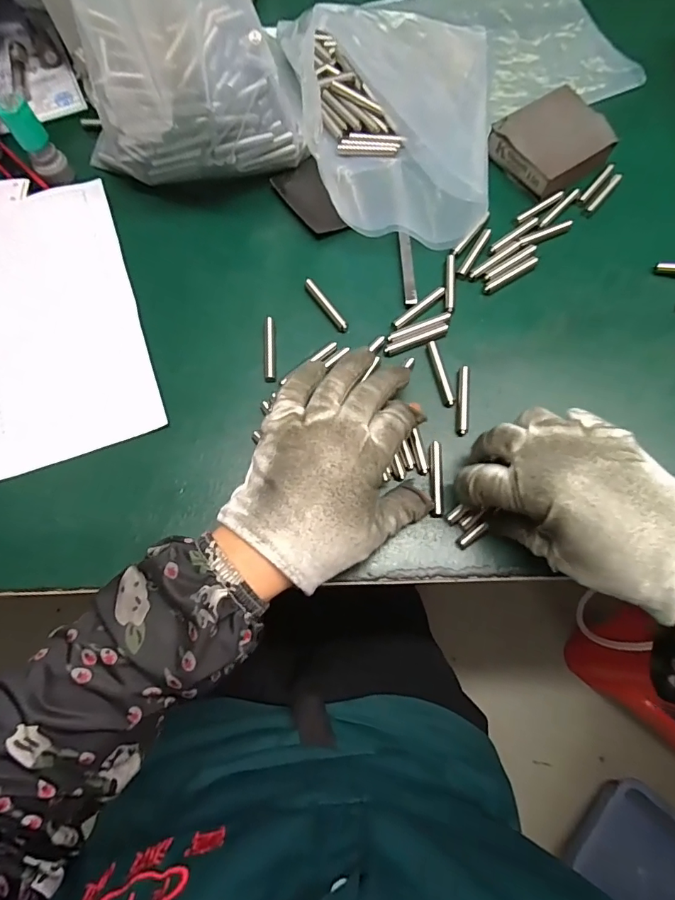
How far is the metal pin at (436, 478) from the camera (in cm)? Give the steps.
Opposite edges: (435, 440), (436, 517)
Physical size ~ 4.9 cm
Size in pixels = sqrt((436 - 435)**2 + (517 - 440)**2) = 77 px
Focal length ~ 470 px
Distance from the camera = focal length * physical size / size in pixels = 470 * 4.9 / 77 = 29.9 cm
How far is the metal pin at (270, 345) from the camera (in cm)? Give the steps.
Opposite edges: (269, 316), (270, 382)
Physical size ~ 4.7 cm
Size in pixels = sqrt((270 - 269)**2 + (382 - 316)**2) = 66 px
Distance from the camera = focal length * physical size / size in pixels = 470 * 4.7 / 66 = 33.5 cm
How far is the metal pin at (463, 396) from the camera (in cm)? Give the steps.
Opposite edges: (463, 365), (461, 437)
Physical size ~ 4.9 cm
Size in pixels = sqrt((463 - 461)**2 + (437 - 365)**2) = 72 px
Distance from the camera = focal length * physical size / size in pixels = 470 * 4.9 / 72 = 32.0 cm
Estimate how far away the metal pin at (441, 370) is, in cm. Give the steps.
Opposite edges: (429, 342), (451, 407)
Physical size ~ 4.7 cm
Size in pixels = sqrt((451 - 429)**2 + (407 - 342)**2) = 69 px
Distance from the camera = focal length * physical size / size in pixels = 470 * 4.7 / 69 = 32.0 cm
